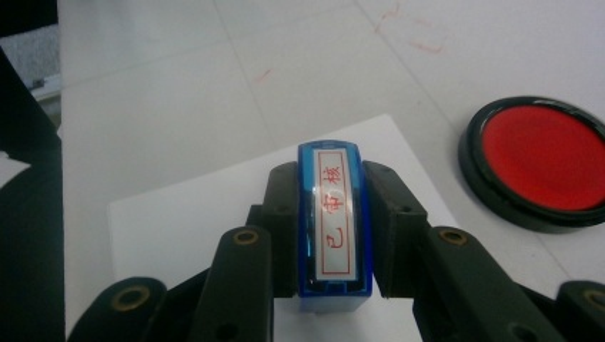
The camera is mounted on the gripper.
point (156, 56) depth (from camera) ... 197mm
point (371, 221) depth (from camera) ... 85mm
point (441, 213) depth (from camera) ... 143mm
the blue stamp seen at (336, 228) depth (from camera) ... 82mm
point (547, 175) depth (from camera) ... 136mm
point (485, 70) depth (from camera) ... 183mm
